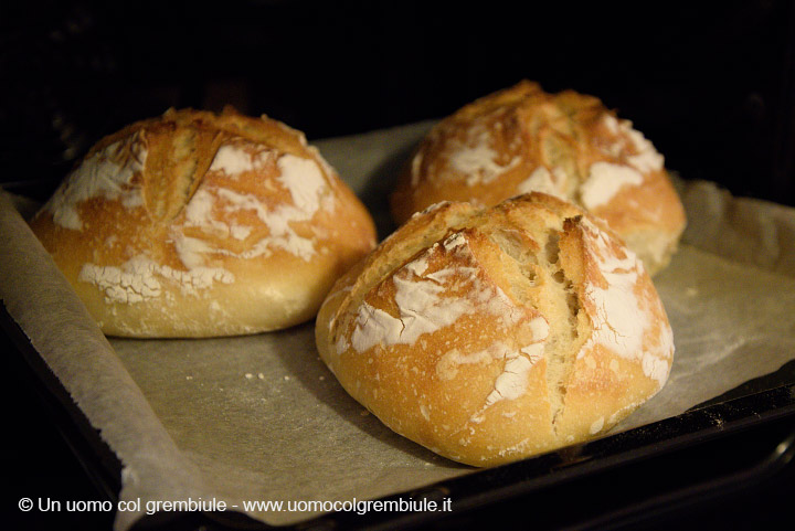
Question: What's the distance between the point at (88,237) and the baked bread located at (498,329) (centimetres)?
Answer: around 19.9 centimeters

Question: What depth would a depth sensor at the camera report for the point at (88,237) (centimetres)?
Answer: around 54.1 centimeters

Question: What's the difference between how far the point at (301,327) is and how far the baked bread located at (498,329) is from the camera (centimetres)?
Answer: around 11.0 centimeters

Question: Can you estimate how far the point at (301,327) is from the point at (102,199) (centimetres)?
Answer: around 11.0 centimeters

Question: What's the distance from my viewpoint to the point at (102,199) (centimetres)?
Answer: around 54.6 centimeters

